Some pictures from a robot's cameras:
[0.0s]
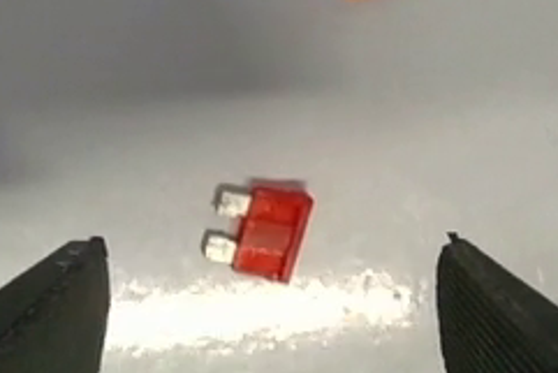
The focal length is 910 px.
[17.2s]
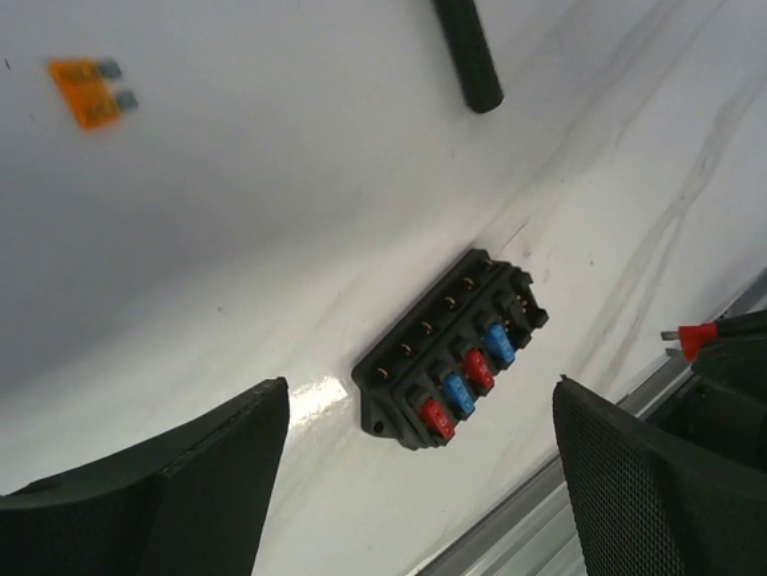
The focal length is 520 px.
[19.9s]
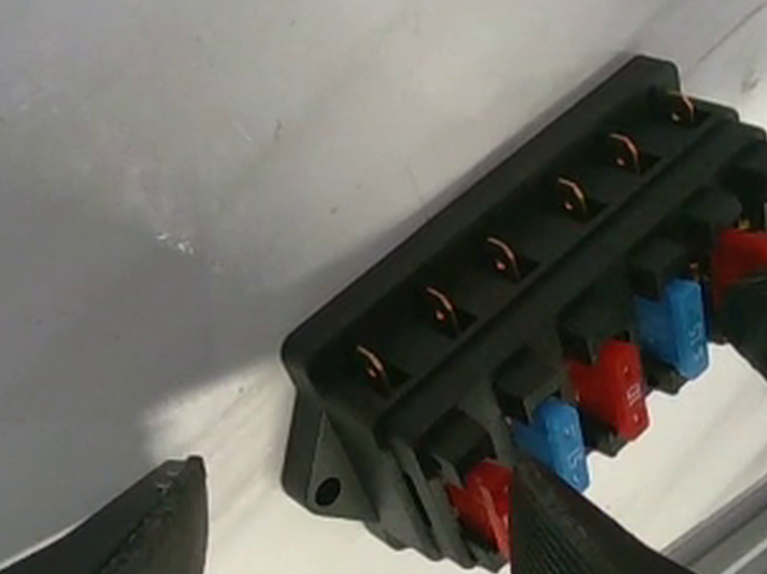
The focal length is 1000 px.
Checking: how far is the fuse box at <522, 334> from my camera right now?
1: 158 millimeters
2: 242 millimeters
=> 1
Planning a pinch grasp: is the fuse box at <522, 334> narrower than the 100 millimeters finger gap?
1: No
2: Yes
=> 2
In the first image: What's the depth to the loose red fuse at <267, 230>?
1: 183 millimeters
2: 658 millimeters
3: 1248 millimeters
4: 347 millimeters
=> 1
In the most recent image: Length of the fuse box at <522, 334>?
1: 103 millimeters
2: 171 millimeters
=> 1
